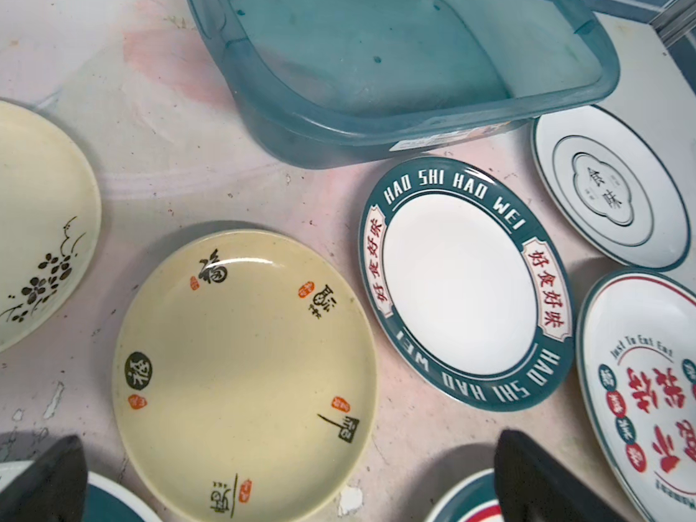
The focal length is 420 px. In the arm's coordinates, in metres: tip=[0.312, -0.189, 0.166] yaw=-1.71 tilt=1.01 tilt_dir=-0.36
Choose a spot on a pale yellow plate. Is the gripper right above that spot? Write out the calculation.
Pale yellow plate: pixel (244, 354)
Where the gripper would land: (196, 446)
Offset right in the image ≈ 0.023 m
Offset up in the image ≈ 0.045 m
Image right, in the arm's axes = (cos(yaw), sin(yaw)) = (cos(-1.71), sin(-1.71)) = (-0.139, -0.990)
Image up, in the arm's axes = (-sin(yaw), cos(yaw)) = (0.990, -0.139)
Move = offset right × image right + offset up × image up = 0.023 × (-0.139, -0.990) + 0.045 × (0.990, -0.139) = (0.041, -0.029) m
Goal = tip + move = (0.312, -0.189) + (0.041, -0.029) = (0.353, -0.218) m
Distance to move = √(0.041² + (-0.029)²) = 0.050 m
Lined up (within 0.02 m)? 0.050 ≥ 0.02, so no
